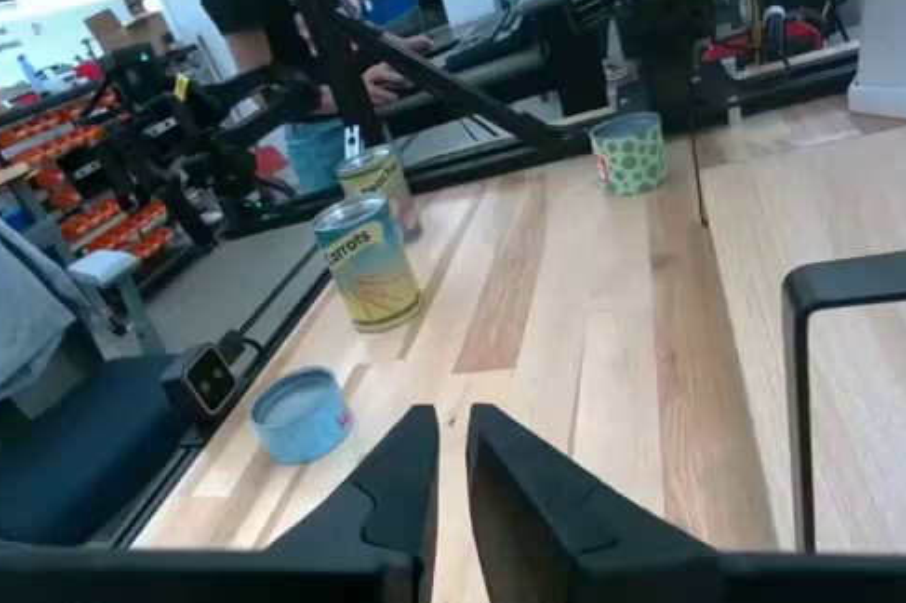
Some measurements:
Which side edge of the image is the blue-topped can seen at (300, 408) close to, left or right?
left
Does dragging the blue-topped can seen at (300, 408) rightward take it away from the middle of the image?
no
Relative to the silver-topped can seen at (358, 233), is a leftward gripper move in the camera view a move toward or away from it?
toward
